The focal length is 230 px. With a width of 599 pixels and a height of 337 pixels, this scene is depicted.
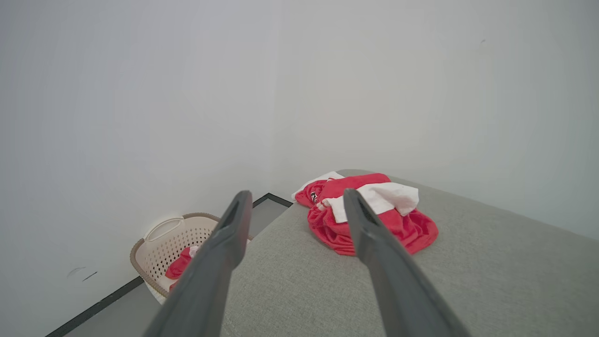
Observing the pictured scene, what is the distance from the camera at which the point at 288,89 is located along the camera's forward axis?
0.812 metres

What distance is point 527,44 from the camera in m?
0.482

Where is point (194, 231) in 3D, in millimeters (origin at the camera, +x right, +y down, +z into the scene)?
(-315, 212, 690)

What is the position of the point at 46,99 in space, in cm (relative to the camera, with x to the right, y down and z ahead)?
(-42.7, -10.5, 36.4)

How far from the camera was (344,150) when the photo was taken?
2.541 feet

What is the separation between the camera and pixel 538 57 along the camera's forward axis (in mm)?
481

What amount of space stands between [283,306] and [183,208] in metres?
0.523

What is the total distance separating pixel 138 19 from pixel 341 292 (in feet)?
1.959

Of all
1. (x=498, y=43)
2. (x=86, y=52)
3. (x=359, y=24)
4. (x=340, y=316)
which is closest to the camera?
(x=340, y=316)

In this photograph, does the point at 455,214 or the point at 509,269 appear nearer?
the point at 509,269

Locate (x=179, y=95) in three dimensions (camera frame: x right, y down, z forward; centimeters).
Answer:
(-29.5, -16.4, 56.1)

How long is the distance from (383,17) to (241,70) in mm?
422

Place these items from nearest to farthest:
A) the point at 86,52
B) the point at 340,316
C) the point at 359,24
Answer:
the point at 340,316, the point at 86,52, the point at 359,24

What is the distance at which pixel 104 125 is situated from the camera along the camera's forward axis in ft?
1.467

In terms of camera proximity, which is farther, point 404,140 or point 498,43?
point 404,140

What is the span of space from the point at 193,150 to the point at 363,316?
577mm

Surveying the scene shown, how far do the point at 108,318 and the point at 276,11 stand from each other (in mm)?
989

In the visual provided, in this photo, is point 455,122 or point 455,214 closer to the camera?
point 455,214

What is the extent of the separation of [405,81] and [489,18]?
0.711 ft

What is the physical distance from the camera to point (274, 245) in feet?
1.132

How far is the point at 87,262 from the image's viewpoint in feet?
1.625

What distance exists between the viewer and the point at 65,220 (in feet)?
1.435

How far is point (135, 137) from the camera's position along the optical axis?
504 mm
